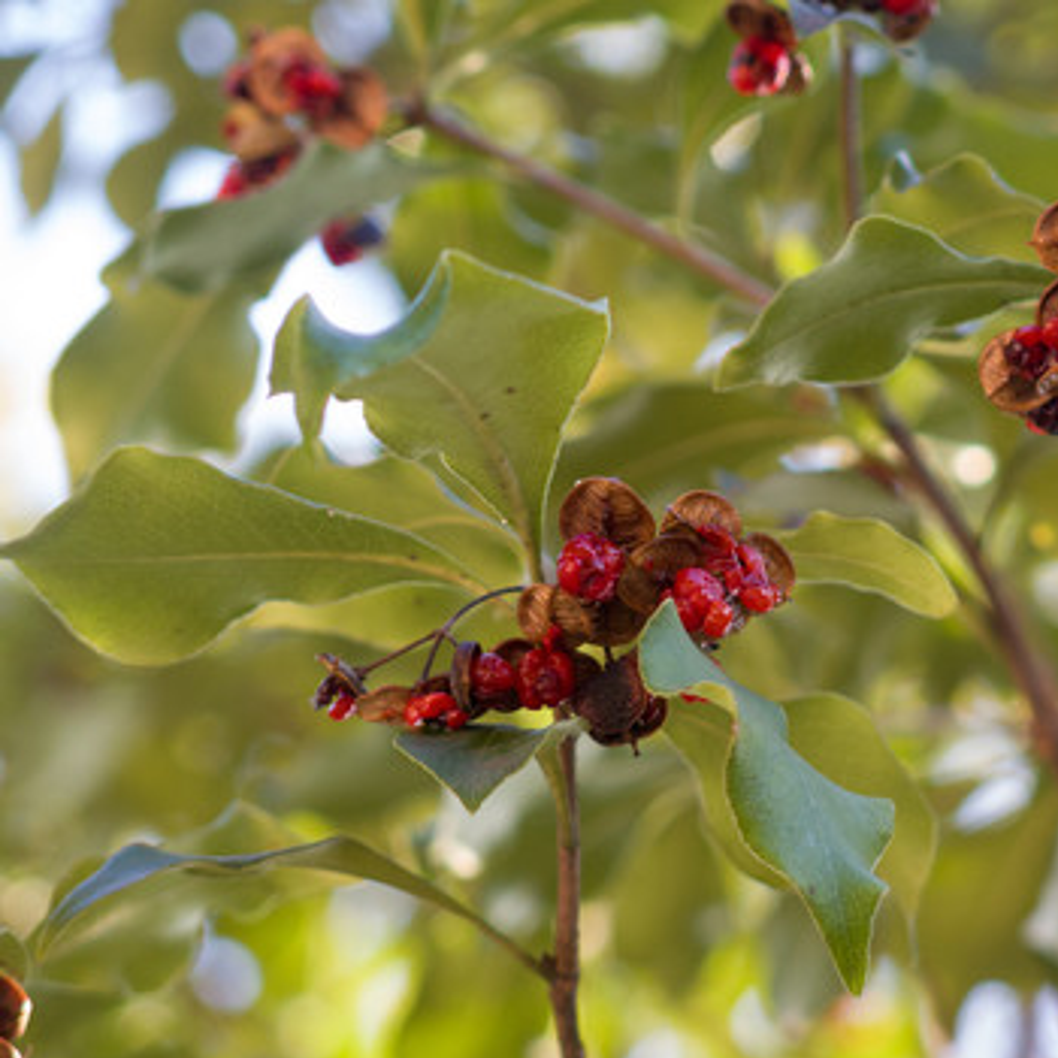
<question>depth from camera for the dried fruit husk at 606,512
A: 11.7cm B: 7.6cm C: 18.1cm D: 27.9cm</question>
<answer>D: 27.9cm</answer>
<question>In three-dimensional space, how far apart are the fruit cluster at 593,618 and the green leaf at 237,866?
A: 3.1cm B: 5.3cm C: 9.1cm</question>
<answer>B: 5.3cm</answer>
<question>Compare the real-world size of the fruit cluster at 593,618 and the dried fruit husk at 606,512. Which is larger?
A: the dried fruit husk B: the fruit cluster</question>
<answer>B: the fruit cluster</answer>
